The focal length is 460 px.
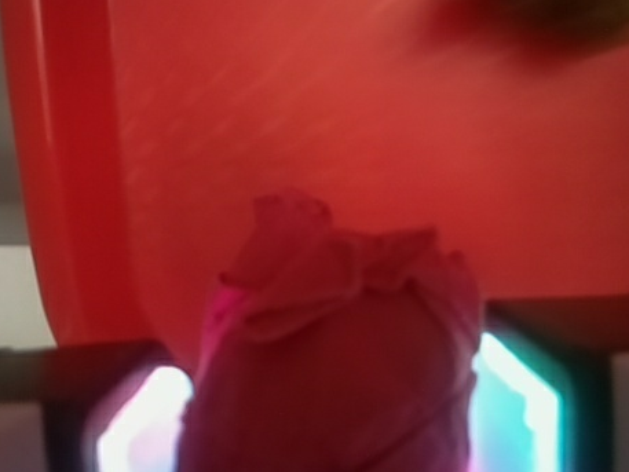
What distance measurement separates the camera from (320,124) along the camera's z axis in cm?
10.5

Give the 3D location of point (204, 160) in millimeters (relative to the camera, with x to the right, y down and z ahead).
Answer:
(-27, -18, 110)

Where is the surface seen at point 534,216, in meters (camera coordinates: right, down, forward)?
(0.053, -0.004, 0.106)

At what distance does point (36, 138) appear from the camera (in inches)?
3.77

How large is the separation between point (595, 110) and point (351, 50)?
56 millimetres

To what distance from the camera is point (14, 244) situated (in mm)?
140

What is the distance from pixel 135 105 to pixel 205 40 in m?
0.023

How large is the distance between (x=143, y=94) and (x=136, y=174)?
2.0 cm

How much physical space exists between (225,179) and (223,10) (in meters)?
0.039

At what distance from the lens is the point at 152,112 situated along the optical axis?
10.7 cm

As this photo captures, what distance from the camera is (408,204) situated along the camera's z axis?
0.108 metres

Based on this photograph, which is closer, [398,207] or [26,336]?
[398,207]

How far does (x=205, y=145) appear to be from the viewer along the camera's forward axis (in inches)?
4.29

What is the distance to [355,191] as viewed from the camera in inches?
4.28

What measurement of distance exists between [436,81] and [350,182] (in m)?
0.030

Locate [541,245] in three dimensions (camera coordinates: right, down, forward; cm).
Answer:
(5.5, 0.3, 10.8)

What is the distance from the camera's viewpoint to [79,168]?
0.335ft

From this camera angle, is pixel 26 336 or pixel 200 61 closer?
pixel 200 61

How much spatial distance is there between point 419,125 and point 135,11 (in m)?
0.070

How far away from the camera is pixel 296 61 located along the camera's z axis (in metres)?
0.101
